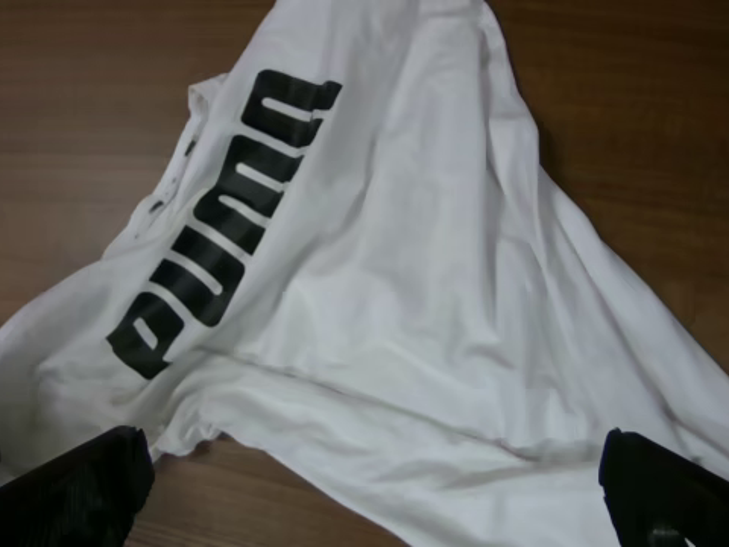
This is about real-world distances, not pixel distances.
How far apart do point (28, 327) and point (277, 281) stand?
0.630 feet

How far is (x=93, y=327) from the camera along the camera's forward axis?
376 millimetres

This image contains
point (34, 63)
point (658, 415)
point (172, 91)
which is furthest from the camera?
point (34, 63)

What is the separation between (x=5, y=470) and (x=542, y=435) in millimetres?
389

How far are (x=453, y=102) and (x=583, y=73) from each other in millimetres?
99

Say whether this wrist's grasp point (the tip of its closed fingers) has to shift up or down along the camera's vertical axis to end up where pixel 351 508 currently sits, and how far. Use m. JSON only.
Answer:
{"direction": "down", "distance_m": 0.126}

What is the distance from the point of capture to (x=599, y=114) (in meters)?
0.351

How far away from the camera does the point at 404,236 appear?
361mm

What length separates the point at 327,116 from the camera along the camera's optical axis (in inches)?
14.37

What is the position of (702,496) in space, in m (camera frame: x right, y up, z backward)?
(0.047, -0.031, -0.067)

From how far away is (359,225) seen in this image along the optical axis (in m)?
0.369

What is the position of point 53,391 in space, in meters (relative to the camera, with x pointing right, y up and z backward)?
(-0.235, -0.089, -0.375)

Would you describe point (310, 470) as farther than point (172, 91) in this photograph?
No

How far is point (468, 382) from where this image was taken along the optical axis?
1.103 ft

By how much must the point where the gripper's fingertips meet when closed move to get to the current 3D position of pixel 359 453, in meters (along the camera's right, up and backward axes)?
(-0.005, -0.090, -0.246)

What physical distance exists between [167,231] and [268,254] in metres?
0.075

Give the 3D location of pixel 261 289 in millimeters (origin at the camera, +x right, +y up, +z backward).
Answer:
(-76, -12, -367)

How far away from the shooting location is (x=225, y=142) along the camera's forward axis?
1.232 feet

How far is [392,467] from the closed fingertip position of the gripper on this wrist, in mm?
260

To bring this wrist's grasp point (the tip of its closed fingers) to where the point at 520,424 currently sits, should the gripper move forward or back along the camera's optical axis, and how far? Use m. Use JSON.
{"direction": "forward", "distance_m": 0.231}

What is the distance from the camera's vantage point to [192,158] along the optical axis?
385 mm

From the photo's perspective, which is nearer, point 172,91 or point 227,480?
point 227,480

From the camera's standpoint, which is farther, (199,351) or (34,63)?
(34,63)

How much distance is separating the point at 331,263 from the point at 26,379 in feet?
0.818

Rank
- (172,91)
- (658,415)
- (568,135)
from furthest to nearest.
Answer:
(172,91) > (568,135) > (658,415)

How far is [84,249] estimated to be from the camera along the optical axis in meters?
0.407

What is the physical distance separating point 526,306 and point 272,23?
0.293m
